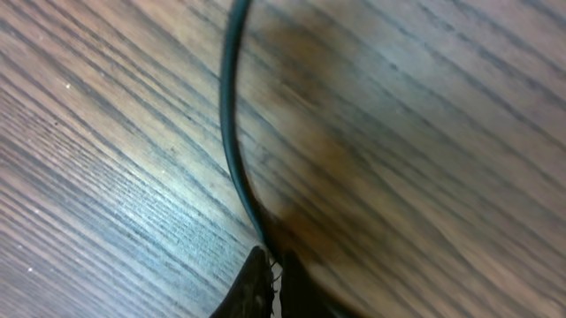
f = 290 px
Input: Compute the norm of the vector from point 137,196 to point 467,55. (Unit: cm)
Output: Roughly 11.5 cm
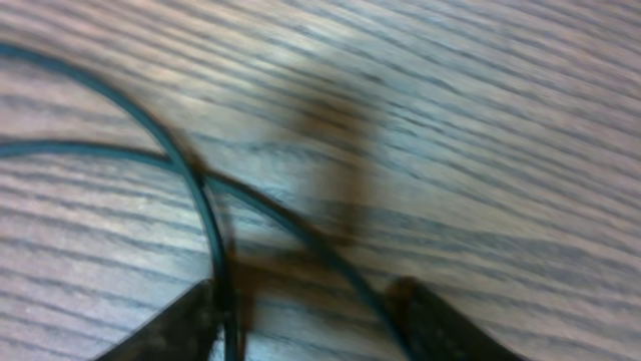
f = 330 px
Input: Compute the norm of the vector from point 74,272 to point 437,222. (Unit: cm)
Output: Roughly 11.2 cm
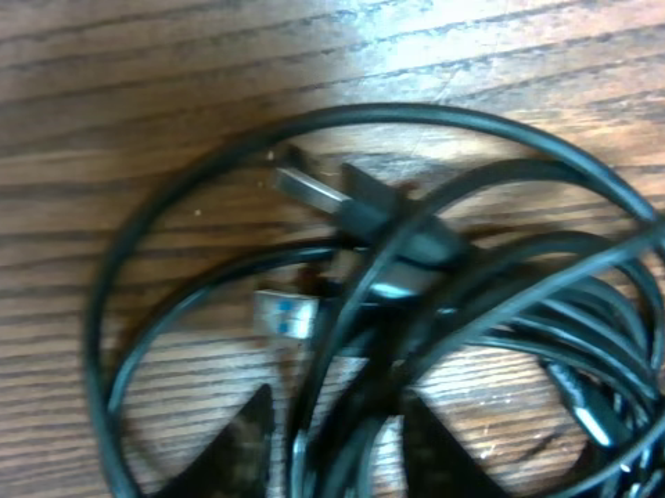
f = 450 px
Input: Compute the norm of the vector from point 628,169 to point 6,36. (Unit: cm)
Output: Roughly 13.1 cm
